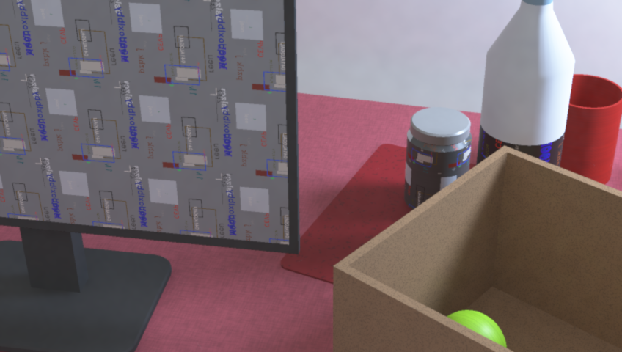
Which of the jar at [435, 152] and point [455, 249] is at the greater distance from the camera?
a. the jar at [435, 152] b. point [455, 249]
a
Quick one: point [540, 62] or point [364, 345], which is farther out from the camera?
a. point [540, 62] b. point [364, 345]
a
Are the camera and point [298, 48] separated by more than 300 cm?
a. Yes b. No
b
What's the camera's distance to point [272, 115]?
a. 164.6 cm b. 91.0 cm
b
